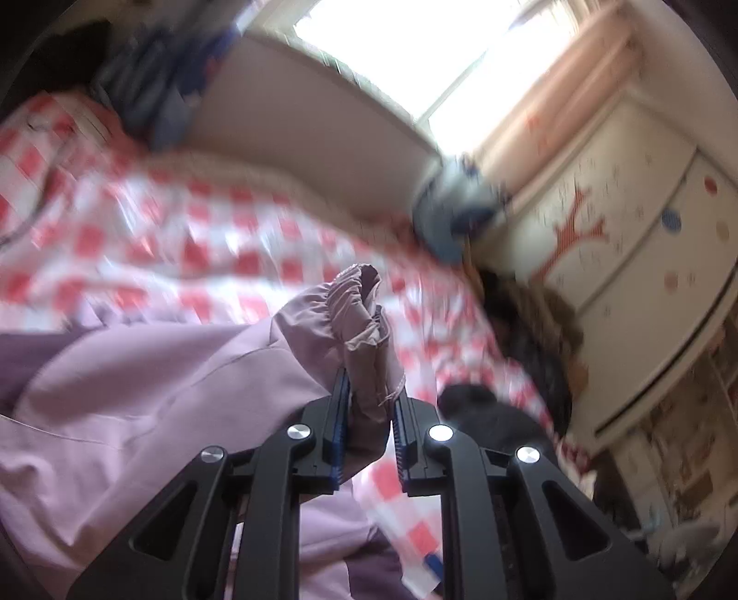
Is the spot at (335, 105) nearer to the point the photo was taken from than the spot at (257, 317)?
Answer:
no
Is the spot at (235, 204) nearer to the point the photo was taken from than the spot at (359, 363)?
Answer:
no
Is the spot at (290, 92) nearer to the point the photo was taken from than the spot at (491, 352)?
Answer:
yes
From this vantage point, how far off is the spot at (158, 306)?
Answer:
345 millimeters
Straight-line distance, the spot at (235, 204) to the spot at (335, 105)?
Answer:
438 millimeters
